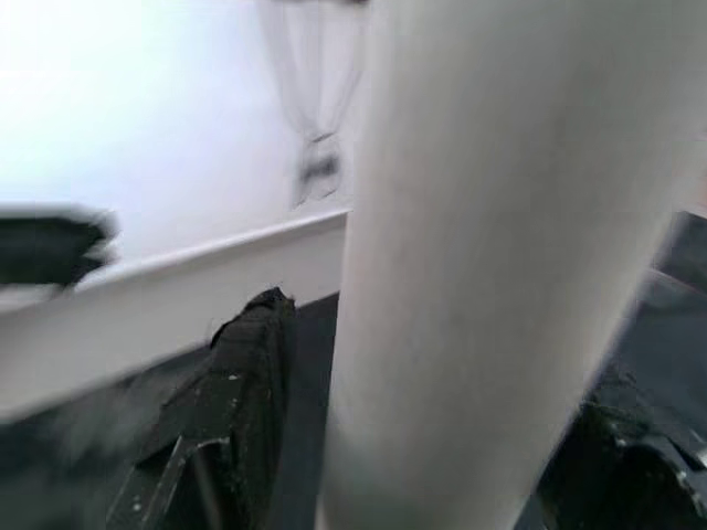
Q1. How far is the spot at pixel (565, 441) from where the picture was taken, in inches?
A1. 2.7

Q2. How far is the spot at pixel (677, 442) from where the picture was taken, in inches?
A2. 2.4

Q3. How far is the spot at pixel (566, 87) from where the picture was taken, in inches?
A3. 1.4

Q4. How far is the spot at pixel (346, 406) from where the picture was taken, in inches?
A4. 2.6

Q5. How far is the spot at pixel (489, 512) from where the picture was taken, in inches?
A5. 2.5

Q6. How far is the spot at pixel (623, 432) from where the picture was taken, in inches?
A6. 2.4

